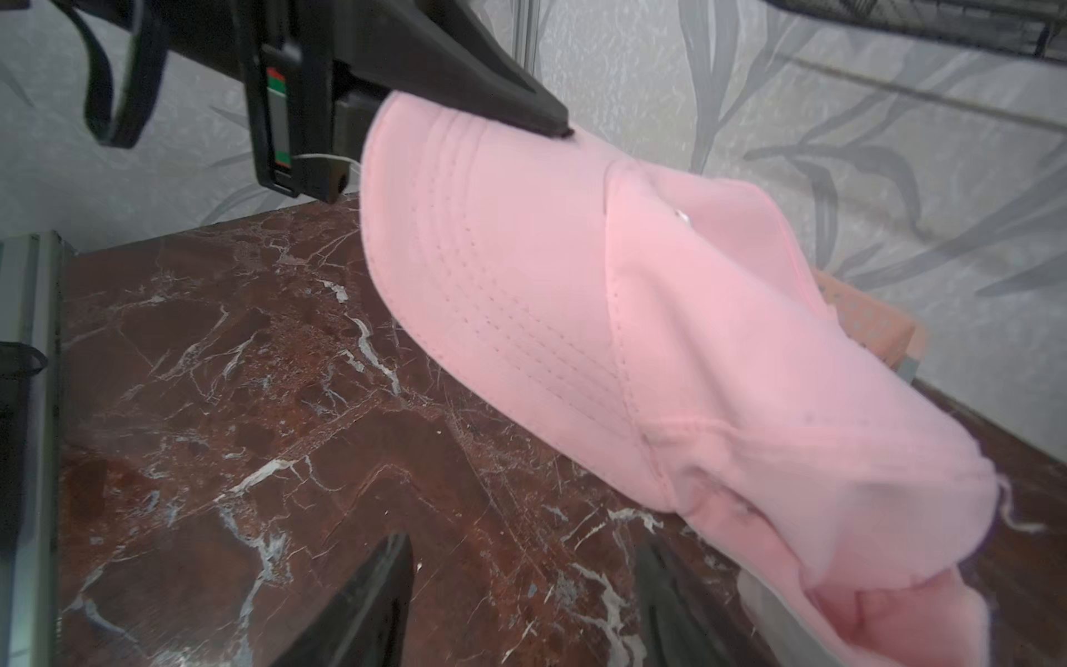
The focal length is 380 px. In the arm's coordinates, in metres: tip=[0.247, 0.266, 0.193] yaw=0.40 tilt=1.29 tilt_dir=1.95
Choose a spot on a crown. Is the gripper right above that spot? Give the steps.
Crown: pixel (751, 346)
Where the gripper would land: below the picture
Gap right in the picture ≈ 0.057 m
Gap up in the picture ≈ 0.035 m
Picture right, in the arm's axes = (cos(yaw), sin(yaw)) = (cos(0.40), sin(0.40)) = (0.921, 0.389)
Picture up, in the arm's axes = (-sin(yaw), cos(yaw)) = (-0.389, 0.921)
Move = gap right × picture right + gap up × picture up = 0.057 × (0.921, 0.389) + 0.035 × (-0.389, 0.921) = (0.039, 0.054) m
Target = tip + move = (0.247, 0.266) + (0.039, 0.054) = (0.286, 0.320) m
Distance to move = √(0.039² + 0.054²) = 0.067 m
Lined up (within 0.02 m)? 0.067 ≥ 0.02, so no
